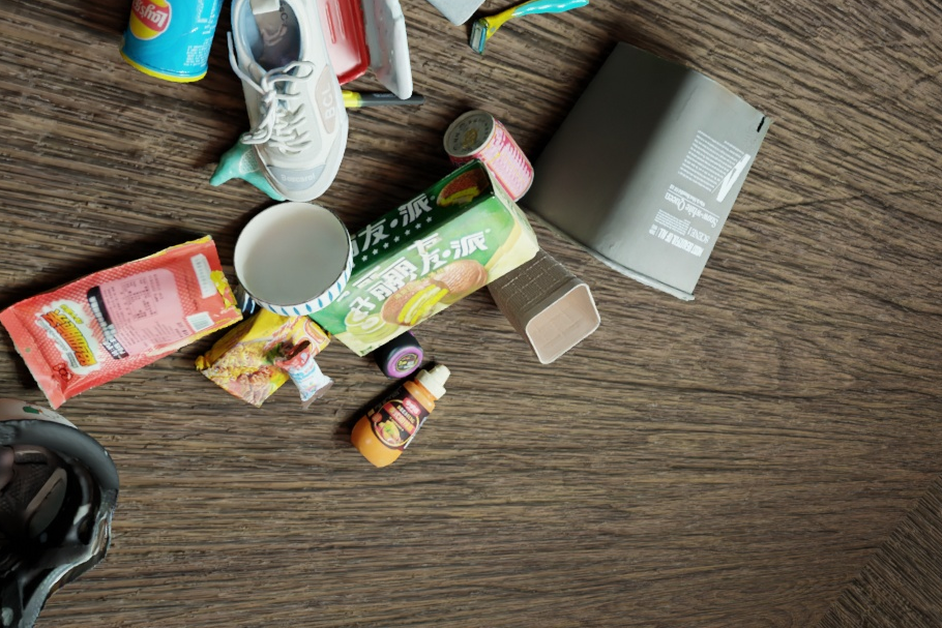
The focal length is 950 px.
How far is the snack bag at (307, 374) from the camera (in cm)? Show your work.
Edge pixels: (290, 349), (321, 395)
Physical size ≈ 6.0 cm
Size in pixels = √((321 − 290)² + (395 − 349)²) = 55 px
Depth = focal length × physical size ÷ size in pixels = 950 × 6.0 ÷ 55 = 103.6 cm
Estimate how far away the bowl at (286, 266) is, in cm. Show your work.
Edge pixels: (233, 258), (353, 258)
Physical size ≈ 12.0 cm
Size in pixels = 353 − 233 = 120 px
Depth = focal length × physical size ÷ size in pixels = 950 × 12.0 ÷ 120 = 95.0 cm
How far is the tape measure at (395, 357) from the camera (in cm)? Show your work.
Edge pixels: (380, 369), (420, 345)
Physical size ≈ 5.7 cm
Size in pixels = √((420 − 380)² + (369 − 345)²) = 47 px
Depth = focal length × physical size ÷ size in pixels = 950 × 5.7 ÷ 47 = 115.2 cm
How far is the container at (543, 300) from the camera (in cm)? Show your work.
Edge pixels: (521, 265), (579, 343)
Physical size ≈ 11.7 cm
Size in pixels = √((579 − 521)² + (343 − 265)²) = 97 px
Depth = focal length × physical size ÷ size in pixels = 950 × 11.7 ÷ 97 = 114.6 cm
